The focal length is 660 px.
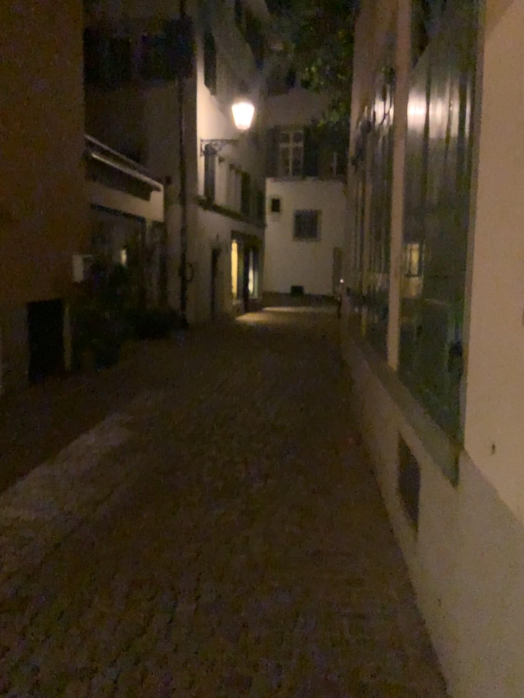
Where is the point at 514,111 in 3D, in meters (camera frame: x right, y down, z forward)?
(0.64, -0.60, 1.67)

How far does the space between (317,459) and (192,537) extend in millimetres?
1608

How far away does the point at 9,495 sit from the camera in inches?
166

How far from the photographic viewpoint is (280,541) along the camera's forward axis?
11.6 feet

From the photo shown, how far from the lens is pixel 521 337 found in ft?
5.24

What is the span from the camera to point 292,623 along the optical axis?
274 cm

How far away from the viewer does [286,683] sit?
7.78ft

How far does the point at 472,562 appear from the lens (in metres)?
2.00

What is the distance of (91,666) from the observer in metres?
2.51

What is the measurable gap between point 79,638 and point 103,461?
2288mm

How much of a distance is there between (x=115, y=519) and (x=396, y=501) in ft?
5.36

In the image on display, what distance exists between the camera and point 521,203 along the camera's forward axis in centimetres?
162

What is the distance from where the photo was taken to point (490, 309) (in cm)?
185

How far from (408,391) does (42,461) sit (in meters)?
2.93

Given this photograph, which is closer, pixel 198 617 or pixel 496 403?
pixel 496 403

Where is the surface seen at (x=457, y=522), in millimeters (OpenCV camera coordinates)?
(656, 585, 2213)

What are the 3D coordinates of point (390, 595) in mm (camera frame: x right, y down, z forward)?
(576, 1110, 2959)

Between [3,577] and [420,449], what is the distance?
2091 millimetres

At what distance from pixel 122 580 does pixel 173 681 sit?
839 mm
